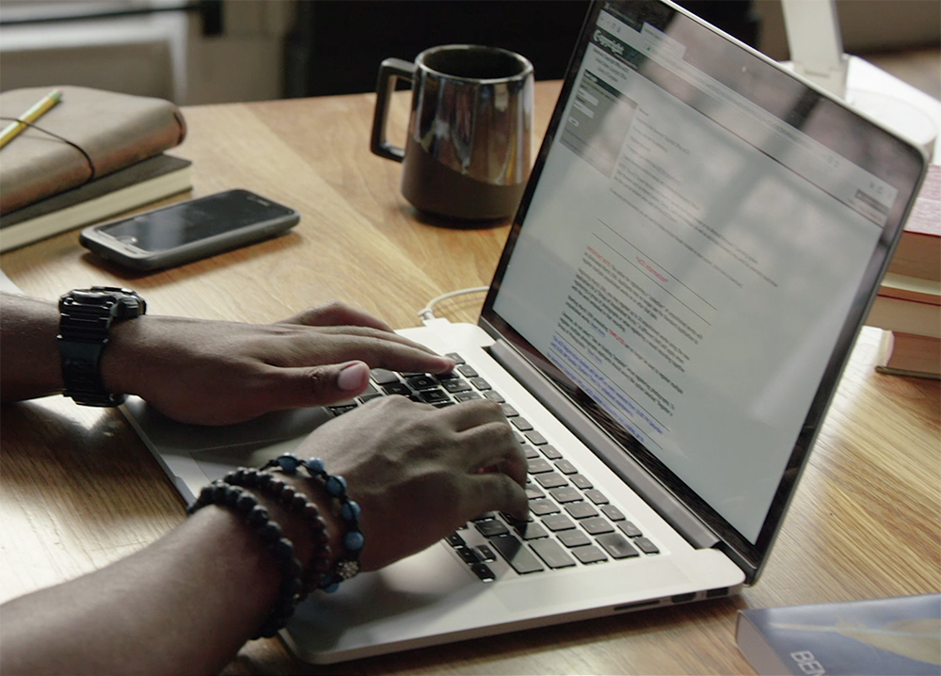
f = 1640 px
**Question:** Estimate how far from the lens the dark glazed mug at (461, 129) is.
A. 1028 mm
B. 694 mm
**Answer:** A

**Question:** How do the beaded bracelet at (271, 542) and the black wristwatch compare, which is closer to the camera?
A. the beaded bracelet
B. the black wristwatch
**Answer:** A

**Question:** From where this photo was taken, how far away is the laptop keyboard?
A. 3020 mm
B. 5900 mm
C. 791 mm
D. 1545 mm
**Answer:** C

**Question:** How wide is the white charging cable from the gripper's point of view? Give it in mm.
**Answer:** 4 mm

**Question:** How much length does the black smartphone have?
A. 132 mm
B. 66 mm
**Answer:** A

